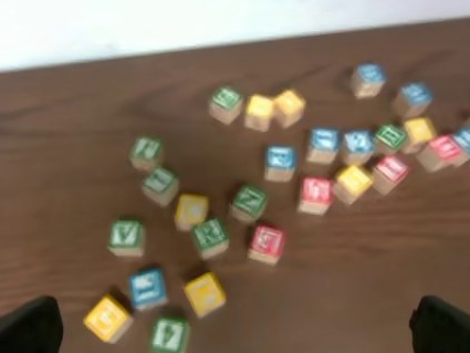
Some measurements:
Q: how far are the fingertips from the green block at (169, 334)? Answer in cm. Number only.
27
